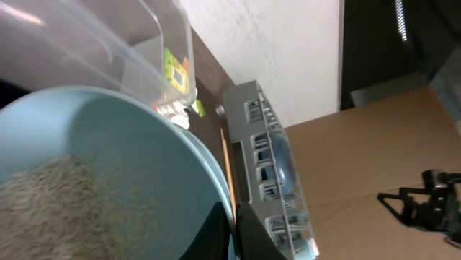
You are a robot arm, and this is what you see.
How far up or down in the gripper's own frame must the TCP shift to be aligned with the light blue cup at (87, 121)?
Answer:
Shift 2.0 cm up.
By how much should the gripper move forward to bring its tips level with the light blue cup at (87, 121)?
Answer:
Close to 4.6 cm.
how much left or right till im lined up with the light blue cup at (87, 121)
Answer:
Should be 7.9 cm to the left.
